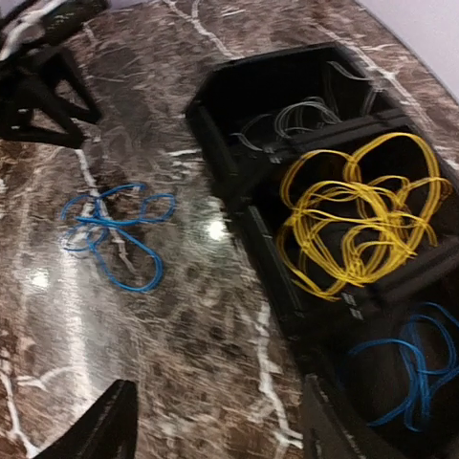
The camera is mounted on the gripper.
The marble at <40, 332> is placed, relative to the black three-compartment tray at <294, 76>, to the left in this shot.
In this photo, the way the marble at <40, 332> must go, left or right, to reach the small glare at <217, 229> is right.
